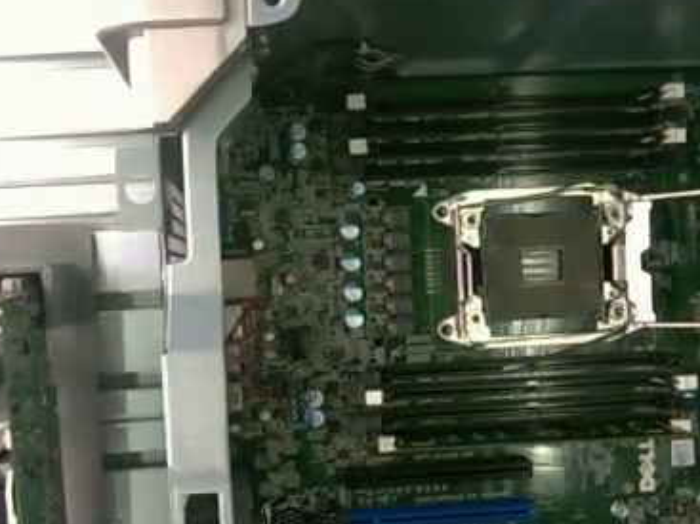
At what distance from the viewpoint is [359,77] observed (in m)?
0.350

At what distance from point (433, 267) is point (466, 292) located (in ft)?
0.063

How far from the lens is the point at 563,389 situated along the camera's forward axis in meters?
0.367

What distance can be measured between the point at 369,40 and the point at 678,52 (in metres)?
0.151

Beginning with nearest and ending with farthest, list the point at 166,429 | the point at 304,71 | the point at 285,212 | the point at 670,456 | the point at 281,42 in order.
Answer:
the point at 166,429 → the point at 281,42 → the point at 304,71 → the point at 285,212 → the point at 670,456

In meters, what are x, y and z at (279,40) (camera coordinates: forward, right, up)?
(0.285, -0.027, 0.083)

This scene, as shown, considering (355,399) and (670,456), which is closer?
(355,399)

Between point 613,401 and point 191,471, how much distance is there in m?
0.240

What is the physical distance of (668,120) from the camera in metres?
0.369

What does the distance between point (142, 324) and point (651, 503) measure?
265mm

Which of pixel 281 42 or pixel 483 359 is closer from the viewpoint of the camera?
pixel 281 42

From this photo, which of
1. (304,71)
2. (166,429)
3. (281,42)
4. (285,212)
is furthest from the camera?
(285,212)

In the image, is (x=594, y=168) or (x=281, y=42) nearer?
(x=281, y=42)

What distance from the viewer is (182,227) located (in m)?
0.216

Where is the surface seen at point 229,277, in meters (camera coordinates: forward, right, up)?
(0.320, -0.052, -0.007)

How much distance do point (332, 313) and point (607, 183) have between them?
0.470ft

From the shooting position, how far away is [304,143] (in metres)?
0.354

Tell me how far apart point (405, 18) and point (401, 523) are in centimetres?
22.7

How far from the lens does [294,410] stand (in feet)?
1.155

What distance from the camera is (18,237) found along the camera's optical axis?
1.154 feet

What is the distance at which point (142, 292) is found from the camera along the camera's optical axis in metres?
0.363

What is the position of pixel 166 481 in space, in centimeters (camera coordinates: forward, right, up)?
(36.2, -9.1, -10.9)

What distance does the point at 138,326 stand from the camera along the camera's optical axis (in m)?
0.362
